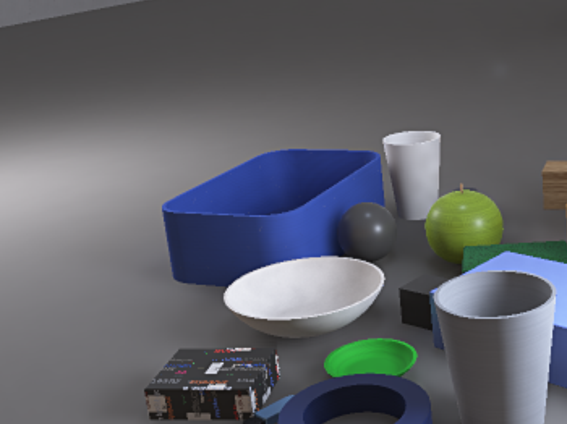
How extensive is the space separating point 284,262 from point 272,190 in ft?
0.989

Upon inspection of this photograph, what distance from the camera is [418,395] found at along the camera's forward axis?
698mm

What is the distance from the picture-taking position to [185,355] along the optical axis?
81.6 cm

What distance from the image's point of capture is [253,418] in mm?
739

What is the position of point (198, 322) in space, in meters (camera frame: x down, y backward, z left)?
(0.109, -0.949, 0.082)

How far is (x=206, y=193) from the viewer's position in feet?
3.733

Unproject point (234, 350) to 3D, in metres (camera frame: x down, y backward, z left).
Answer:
(0.117, -0.811, 0.040)

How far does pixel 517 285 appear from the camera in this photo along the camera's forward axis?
69.3cm

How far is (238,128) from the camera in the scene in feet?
5.966

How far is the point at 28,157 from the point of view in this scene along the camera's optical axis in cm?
177.6

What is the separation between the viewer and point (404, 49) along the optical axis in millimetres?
2620

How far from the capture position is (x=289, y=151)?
125.0 cm

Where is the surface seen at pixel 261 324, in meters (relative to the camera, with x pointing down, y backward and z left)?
(0.100, -0.850, 0.019)
